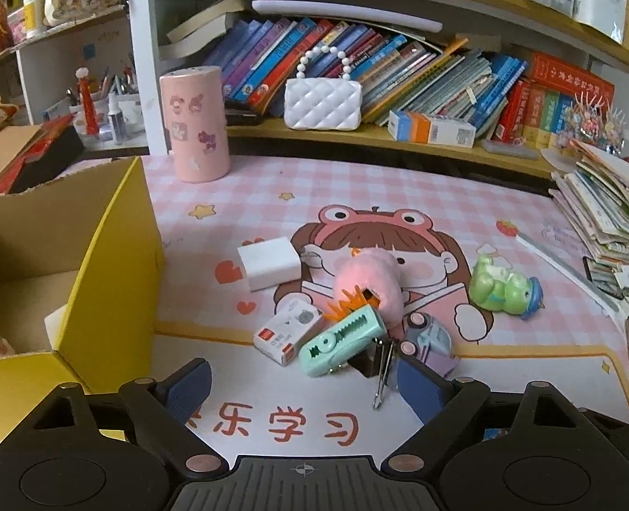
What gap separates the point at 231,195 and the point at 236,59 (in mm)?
293

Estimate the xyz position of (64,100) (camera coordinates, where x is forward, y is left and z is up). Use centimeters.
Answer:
(65.8, 64.2, 41.9)

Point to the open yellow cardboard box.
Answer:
(111, 283)

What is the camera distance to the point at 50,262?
310 mm

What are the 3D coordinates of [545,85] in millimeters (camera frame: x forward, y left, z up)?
(520, -464, 351)

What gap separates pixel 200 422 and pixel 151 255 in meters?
0.16

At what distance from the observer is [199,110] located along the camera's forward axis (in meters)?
0.42

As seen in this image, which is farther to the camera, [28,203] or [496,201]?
[496,201]

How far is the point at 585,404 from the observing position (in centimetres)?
21.9

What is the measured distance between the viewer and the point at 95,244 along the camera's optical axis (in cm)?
17.3

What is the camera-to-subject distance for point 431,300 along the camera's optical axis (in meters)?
0.32

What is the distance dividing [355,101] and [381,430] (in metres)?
0.49

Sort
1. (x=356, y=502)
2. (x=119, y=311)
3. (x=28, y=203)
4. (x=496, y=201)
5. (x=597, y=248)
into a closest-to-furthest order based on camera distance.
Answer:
(x=356, y=502)
(x=119, y=311)
(x=28, y=203)
(x=597, y=248)
(x=496, y=201)

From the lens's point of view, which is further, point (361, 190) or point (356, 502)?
point (361, 190)

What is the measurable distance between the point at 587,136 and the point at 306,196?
0.54 m

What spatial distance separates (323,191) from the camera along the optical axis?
47.3cm

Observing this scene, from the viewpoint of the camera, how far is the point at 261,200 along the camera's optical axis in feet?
1.47

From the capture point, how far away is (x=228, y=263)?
0.35m
